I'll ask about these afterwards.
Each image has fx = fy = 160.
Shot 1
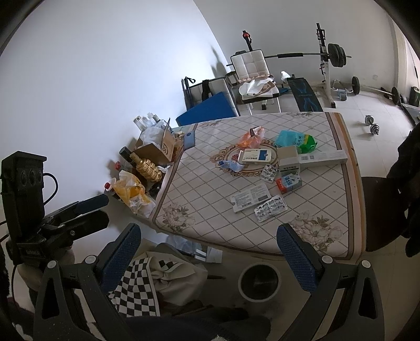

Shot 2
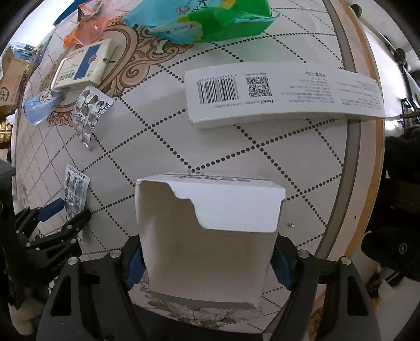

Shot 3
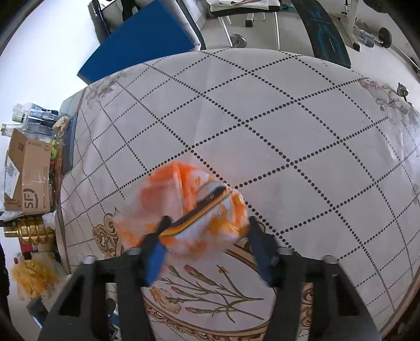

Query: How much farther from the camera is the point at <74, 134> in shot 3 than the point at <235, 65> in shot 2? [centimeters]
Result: 17.9
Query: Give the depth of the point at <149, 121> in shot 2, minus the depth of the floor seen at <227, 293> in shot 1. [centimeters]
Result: -83.0
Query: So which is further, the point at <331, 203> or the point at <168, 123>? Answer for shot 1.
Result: point at <168, 123>
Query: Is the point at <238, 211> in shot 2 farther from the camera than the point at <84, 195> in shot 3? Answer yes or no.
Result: no
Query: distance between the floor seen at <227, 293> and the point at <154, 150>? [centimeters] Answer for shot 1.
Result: 109.3
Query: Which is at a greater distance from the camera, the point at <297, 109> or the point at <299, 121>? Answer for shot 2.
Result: point at <299, 121>
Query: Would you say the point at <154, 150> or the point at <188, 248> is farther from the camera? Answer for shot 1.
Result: point at <188, 248>
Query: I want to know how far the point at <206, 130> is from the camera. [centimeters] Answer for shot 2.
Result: 13.3
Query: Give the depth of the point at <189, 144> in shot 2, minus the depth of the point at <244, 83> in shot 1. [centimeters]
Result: -142.7
